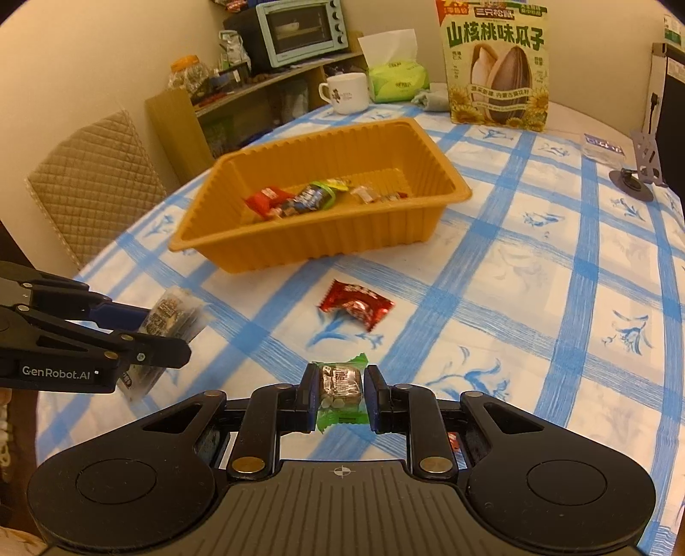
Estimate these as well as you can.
(1) How far from the camera would you say the spot at pixel column 474, row 165 is?
Solution: ~39.1cm.
(2) How far is the spot at pixel column 598, row 412 from me, looking through this camera?
Solution: ~16.3cm.
(3) Tell me how far it is between the spot at pixel column 216, row 493 and the spot at pixel column 437, row 453.
Solution: ~4.5cm.
(4) Give the depth of the spot at pixel column 343, row 413 relative to the camera.
Solution: ~13.1cm.
(5) Which of these is closer to the viewer: the spot at pixel column 216, row 493 or the spot at pixel column 491, row 300?
Solution: The spot at pixel column 216, row 493.
